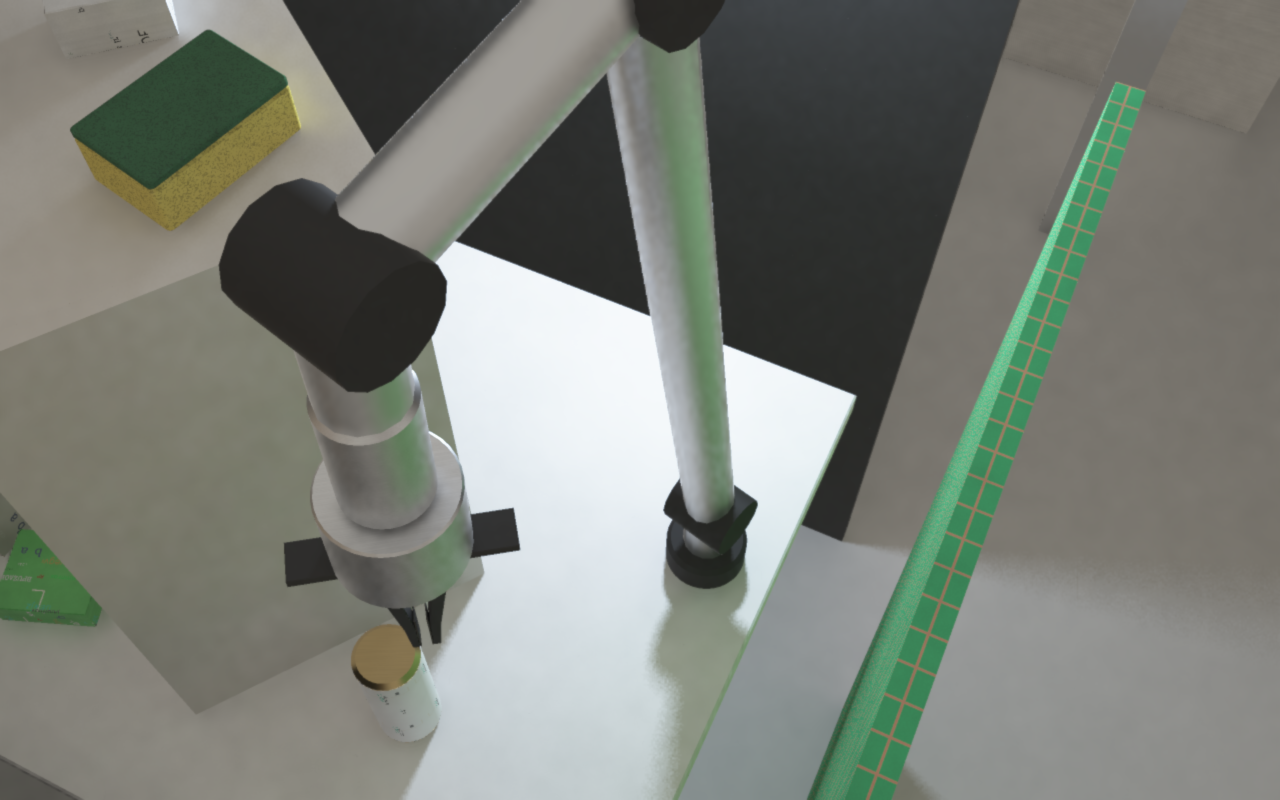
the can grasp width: 50 millimeters
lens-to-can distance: 952 millimeters
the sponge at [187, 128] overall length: 109 millimeters
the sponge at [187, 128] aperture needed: 76 millimeters
